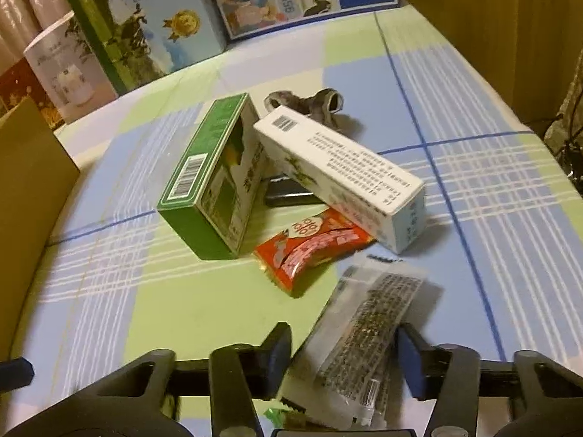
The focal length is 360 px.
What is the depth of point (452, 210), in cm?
22.1
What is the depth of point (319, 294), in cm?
20.3
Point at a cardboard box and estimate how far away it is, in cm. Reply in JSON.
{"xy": [208, 197], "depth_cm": 20.2}
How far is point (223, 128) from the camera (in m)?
0.229
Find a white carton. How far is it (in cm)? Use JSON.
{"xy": [377, 195], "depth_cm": 18.1}
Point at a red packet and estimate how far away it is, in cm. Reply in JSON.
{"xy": [326, 236], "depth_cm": 21.1}
